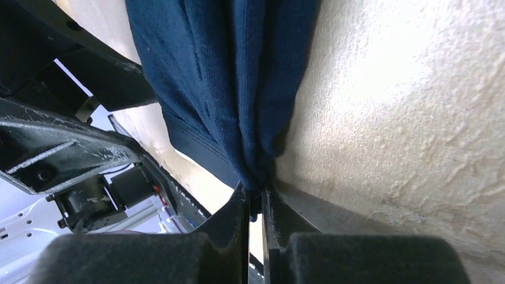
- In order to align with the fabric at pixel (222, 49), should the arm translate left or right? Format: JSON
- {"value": "left"}
